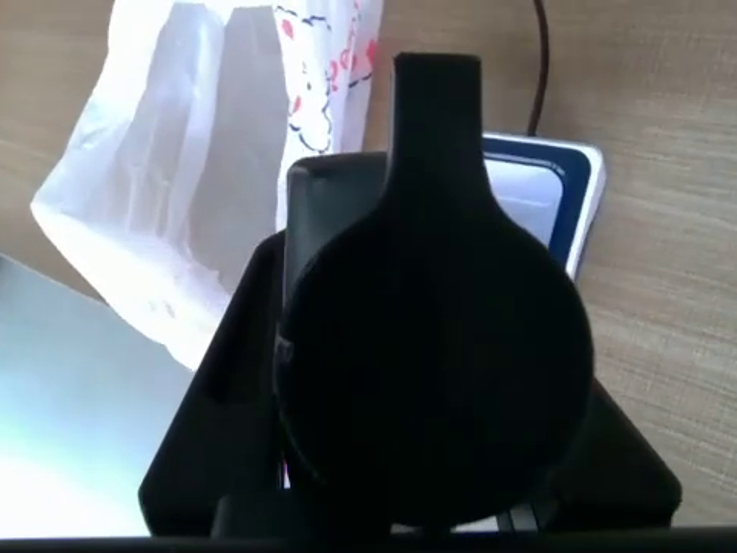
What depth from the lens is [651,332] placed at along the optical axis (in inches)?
11.67

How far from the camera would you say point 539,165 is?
0.268 metres

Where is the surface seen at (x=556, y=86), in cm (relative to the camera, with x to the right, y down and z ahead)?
(11.7, -11.9, 32.4)

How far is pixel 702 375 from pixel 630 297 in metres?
0.054

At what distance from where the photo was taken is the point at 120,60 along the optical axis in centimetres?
34.5

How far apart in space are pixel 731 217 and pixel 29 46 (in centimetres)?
70.0

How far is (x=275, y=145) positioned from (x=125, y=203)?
14.8 centimetres

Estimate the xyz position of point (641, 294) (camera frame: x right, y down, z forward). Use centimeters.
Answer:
(15.5, 1.0, 30.0)

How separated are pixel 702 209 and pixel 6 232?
65.4 cm

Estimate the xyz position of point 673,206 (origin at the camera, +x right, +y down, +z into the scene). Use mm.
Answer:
(171, -40, 296)

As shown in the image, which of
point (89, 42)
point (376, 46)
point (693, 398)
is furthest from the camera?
point (89, 42)

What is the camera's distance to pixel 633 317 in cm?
30.0

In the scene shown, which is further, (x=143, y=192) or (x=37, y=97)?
(x=37, y=97)

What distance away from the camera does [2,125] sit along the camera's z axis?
0.569m

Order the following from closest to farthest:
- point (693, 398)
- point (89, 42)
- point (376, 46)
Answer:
point (693, 398) < point (376, 46) < point (89, 42)

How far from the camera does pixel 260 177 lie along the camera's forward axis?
0.394 meters

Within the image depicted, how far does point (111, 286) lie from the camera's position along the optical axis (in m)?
0.388

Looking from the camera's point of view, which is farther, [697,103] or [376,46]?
[376,46]

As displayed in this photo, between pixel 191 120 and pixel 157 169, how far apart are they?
53 mm

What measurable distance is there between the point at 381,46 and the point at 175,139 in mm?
187

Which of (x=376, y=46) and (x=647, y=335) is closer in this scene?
(x=647, y=335)

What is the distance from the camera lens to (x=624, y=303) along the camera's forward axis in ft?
0.992

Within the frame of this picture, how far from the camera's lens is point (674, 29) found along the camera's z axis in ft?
0.987
